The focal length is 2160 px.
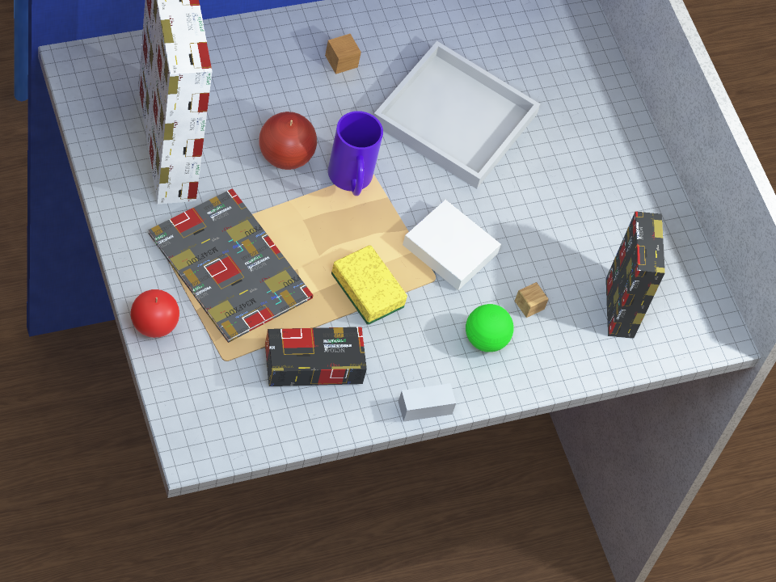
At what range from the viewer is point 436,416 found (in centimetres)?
294.3

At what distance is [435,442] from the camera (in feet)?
12.750

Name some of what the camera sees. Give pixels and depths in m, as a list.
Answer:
- ball (489,327): 2.957 m
- box (175,95): 2.843 m

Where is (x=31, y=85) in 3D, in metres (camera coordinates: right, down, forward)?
(-0.535, -0.309, 3.246)

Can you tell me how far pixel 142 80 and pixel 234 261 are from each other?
0.306 metres

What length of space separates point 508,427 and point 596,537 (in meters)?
0.259

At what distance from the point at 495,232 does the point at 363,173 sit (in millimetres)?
222

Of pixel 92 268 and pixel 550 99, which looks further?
pixel 92 268

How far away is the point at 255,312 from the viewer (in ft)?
9.756

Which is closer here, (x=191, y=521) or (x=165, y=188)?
(x=165, y=188)

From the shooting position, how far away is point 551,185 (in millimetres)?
3174

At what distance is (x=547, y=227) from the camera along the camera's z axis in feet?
10.281

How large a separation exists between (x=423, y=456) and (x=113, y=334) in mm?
600

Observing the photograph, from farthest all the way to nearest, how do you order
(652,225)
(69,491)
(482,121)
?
(69,491) > (482,121) > (652,225)

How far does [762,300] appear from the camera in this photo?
119.26 inches

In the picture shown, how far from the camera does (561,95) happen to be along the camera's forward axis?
3.264m

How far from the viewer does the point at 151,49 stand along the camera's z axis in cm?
296.4

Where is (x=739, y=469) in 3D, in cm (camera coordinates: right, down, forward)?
(64.1, 32.5, 394.8)
